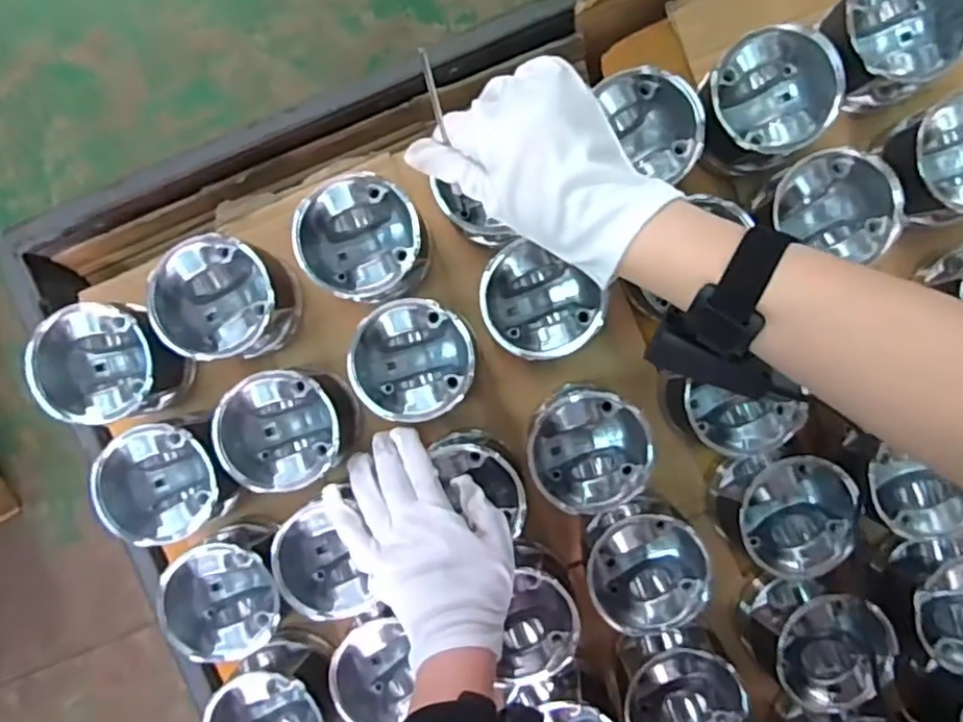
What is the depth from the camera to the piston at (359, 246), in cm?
54.7
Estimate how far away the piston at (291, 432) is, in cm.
54.4
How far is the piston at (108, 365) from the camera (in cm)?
54.7
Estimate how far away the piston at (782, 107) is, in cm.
53.1
